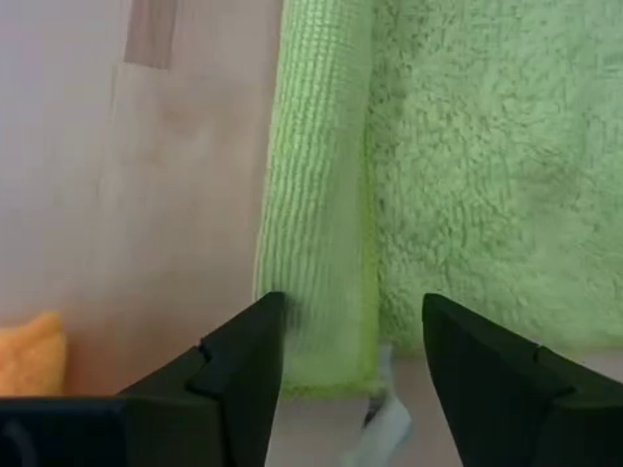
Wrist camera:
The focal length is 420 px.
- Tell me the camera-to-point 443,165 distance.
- 12.6 centimeters
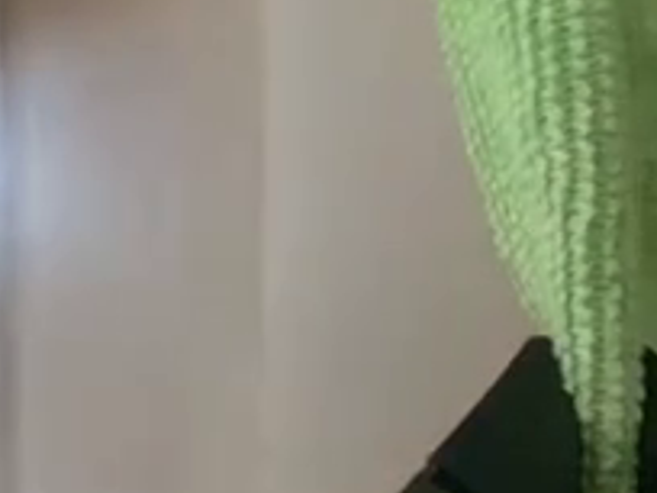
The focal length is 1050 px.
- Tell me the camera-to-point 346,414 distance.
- 14.0 centimeters
